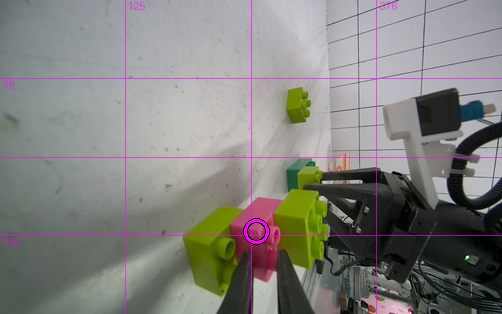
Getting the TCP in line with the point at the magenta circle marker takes 1 mm to the left and 18 mm up.
